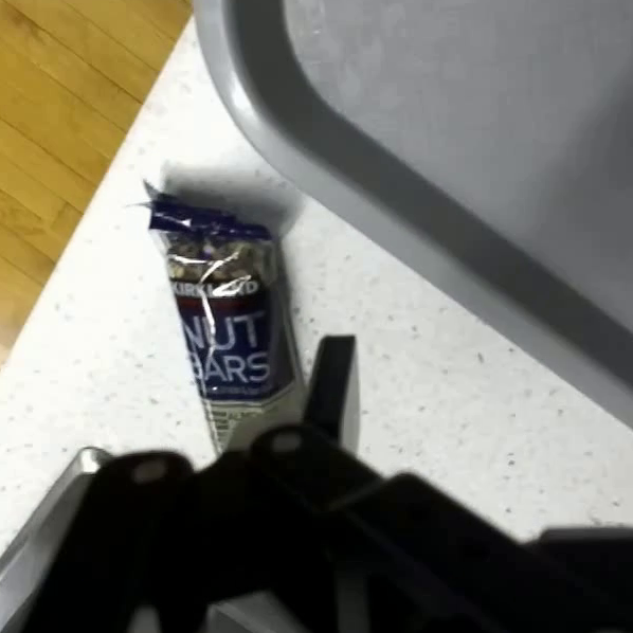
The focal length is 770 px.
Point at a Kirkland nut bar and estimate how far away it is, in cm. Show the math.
Pixel: (218, 247)
Opposite edges: (182, 324), (283, 294)
Apparent size = sqrt((283 - 182)^2 + (324 - 294)^2) = 105 px
Real size ≈ 3.4 cm
Distance from the camera = focal length * real size / apparent size = 770 * 3.4 / 105 = 24.9 cm
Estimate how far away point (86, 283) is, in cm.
27.8
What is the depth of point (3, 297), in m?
1.456
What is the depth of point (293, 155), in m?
0.222
